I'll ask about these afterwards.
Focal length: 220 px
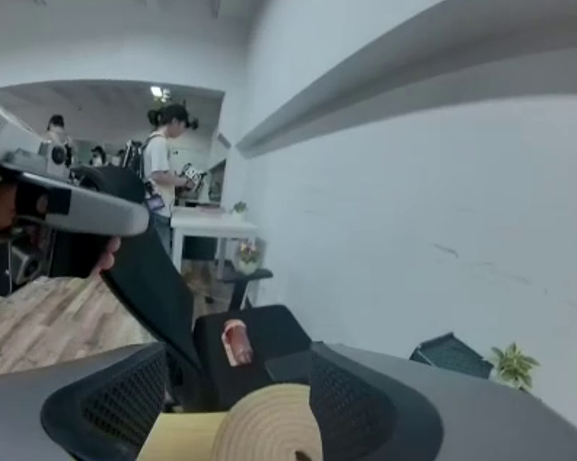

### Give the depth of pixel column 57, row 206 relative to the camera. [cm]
approx. 9.8 cm

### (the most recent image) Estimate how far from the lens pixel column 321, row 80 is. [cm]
approx. 75.0 cm

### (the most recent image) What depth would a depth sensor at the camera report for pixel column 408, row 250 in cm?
approx. 58.0 cm

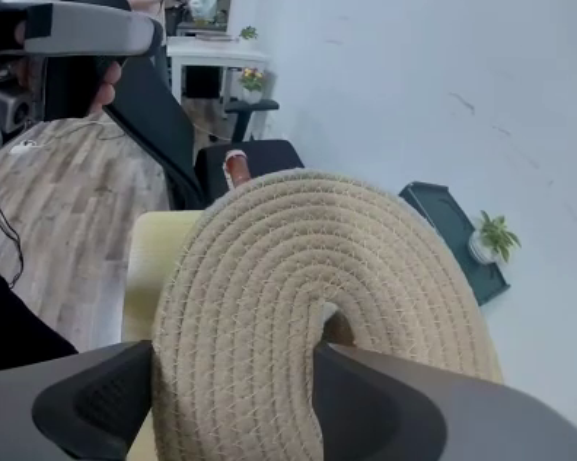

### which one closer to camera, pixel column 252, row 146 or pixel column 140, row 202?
pixel column 252, row 146

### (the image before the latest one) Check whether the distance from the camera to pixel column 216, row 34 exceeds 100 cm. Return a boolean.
true

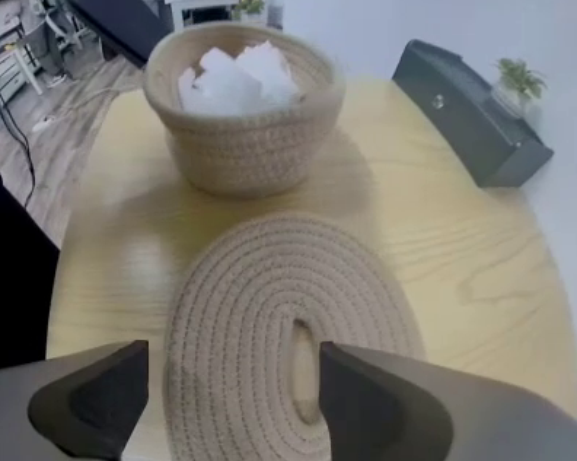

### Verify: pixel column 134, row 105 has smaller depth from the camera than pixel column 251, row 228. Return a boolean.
false

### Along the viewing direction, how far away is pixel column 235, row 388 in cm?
approx. 11.4 cm

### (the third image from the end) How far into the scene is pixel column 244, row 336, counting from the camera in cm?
approx. 75.6 cm

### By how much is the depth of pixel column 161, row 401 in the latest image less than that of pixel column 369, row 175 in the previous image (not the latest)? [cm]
58.8 cm

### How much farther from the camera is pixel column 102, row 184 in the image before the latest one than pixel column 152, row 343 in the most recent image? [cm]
99.0 cm

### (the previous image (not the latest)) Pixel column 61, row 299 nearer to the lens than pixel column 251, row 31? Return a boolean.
true

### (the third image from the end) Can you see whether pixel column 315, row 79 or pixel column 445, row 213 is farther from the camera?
pixel column 315, row 79

